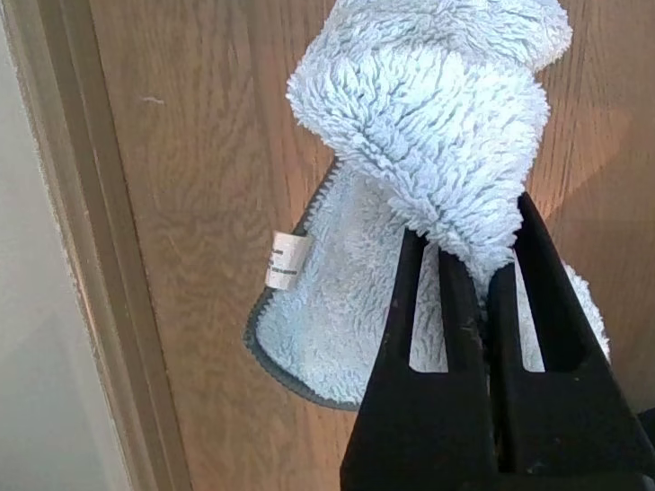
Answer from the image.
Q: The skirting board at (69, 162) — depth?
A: The depth is 0.452 m.
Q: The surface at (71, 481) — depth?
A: The depth is 0.504 m.
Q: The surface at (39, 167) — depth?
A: The depth is 0.438 m.
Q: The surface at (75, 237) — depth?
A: The depth is 0.471 m.
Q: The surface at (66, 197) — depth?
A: The depth is 0.456 m.
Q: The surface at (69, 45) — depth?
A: The depth is 0.442 m.
